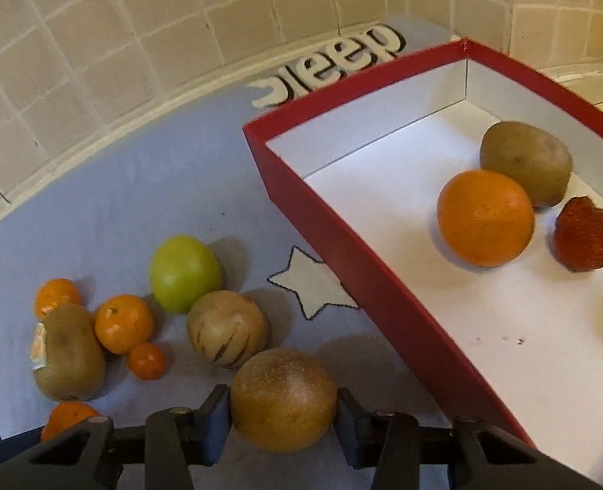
Query: what is distance of the pale blue mat located at (120,210) to the camera
No need to be exact. Say it as you would aloud.
Result: twelve inches
Query: Say which is more distant from the camera: pixel (73,212) or pixel (493,297).
Result: pixel (73,212)
Query: How much further from the camera does pixel (171,286) appear to be than pixel (298,401)? No need to be exact. Say it as you would aloud.
Result: four inches
